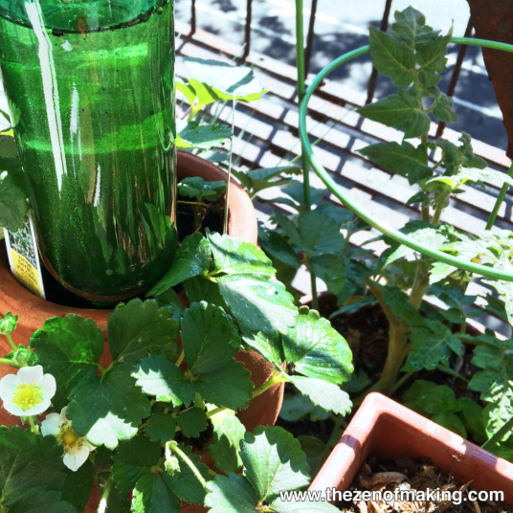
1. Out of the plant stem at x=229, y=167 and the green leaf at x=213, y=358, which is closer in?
The green leaf.
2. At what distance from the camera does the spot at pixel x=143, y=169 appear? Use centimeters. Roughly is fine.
42cm.
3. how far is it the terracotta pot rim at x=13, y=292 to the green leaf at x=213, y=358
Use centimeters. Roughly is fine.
10cm.
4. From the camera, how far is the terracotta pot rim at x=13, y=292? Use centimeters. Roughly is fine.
45cm.
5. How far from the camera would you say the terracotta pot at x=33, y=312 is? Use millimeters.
437mm.
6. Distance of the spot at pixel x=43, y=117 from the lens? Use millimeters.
401mm.
